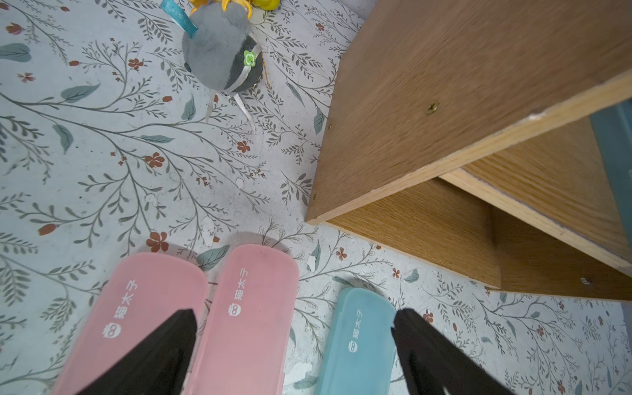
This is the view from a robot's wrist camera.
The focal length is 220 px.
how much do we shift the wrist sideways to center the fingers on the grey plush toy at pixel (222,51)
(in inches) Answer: Left: 2.9 in.
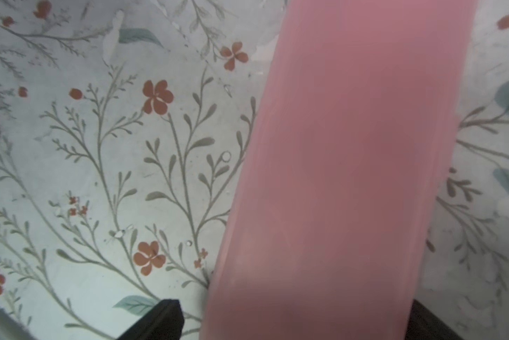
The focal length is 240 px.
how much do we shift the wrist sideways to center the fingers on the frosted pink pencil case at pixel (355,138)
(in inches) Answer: Right: 1.2 in.
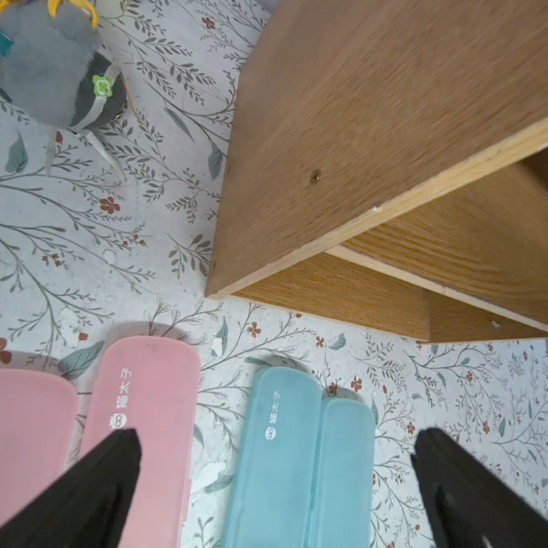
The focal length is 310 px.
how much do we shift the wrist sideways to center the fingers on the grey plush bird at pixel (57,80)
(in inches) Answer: Left: 5.9 in.
